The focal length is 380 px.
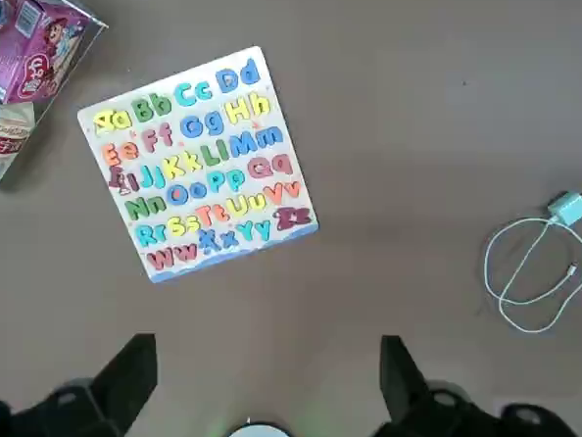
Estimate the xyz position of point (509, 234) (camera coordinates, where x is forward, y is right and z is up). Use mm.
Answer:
(652, 376, -28)

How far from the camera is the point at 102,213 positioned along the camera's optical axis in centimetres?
61.9

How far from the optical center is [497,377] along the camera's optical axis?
724 mm

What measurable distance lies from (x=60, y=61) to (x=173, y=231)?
0.959ft

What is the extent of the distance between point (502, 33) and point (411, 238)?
34.4 cm

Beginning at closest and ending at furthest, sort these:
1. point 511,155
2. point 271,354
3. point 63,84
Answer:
1. point 63,84
2. point 511,155
3. point 271,354

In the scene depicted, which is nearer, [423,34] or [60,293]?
[423,34]

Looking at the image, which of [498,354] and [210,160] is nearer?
[210,160]

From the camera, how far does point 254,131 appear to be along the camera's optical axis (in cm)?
59.2

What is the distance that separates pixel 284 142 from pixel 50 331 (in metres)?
0.533

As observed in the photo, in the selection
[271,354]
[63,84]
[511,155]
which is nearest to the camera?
[63,84]

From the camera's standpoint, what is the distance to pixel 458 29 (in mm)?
567

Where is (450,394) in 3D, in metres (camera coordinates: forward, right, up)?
(0.096, 0.041, -0.045)

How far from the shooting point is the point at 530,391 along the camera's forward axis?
73.4 cm

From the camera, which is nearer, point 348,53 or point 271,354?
point 348,53

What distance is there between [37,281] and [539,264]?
34.42 inches

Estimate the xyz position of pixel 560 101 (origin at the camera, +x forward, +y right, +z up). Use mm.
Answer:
(599, 429, 186)

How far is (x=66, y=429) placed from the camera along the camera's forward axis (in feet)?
0.268

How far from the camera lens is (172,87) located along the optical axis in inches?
22.58

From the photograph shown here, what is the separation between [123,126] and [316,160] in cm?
30.5

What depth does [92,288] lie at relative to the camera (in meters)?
0.652

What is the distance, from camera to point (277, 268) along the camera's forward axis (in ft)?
2.143

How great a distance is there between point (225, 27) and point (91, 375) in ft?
2.129
